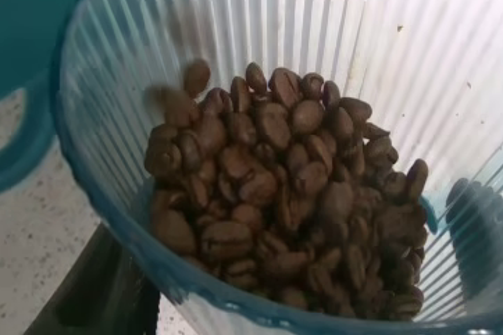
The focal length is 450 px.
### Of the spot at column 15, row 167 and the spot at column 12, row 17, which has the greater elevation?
spot at column 15, row 167

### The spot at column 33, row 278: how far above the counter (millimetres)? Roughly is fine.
0

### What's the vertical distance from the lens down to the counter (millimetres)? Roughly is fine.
208

